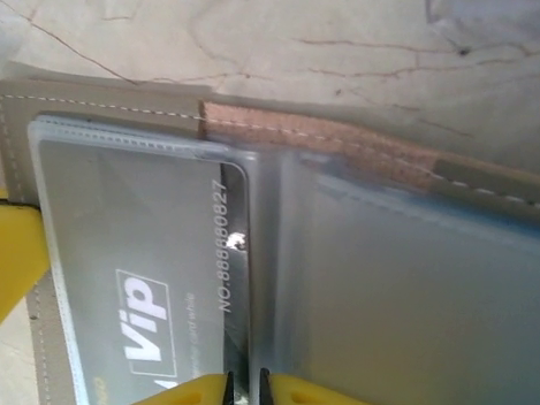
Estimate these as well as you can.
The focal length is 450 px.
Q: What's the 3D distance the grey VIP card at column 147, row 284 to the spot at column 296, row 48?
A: 6.0 centimeters.
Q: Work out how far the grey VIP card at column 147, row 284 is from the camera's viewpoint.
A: 10.0 centimeters.
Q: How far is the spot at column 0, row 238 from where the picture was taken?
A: 10.0 centimeters.
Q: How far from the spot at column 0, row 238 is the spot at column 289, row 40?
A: 7.8 centimeters.
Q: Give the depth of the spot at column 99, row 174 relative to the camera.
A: 9.6 centimeters.
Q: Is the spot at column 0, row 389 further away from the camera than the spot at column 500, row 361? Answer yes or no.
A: Yes.
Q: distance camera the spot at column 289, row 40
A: 7.3 centimeters.
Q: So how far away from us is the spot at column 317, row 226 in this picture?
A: 7.9 centimeters.
